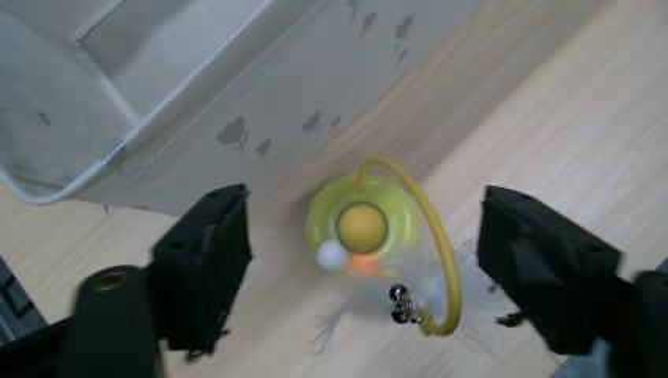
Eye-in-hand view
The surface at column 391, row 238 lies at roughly 25.2 centimetres from the camera.
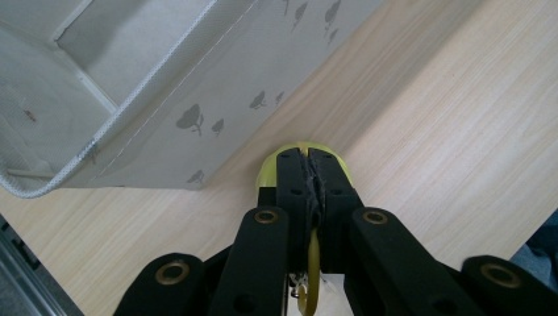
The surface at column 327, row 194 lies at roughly 8.6 centimetres from the camera.
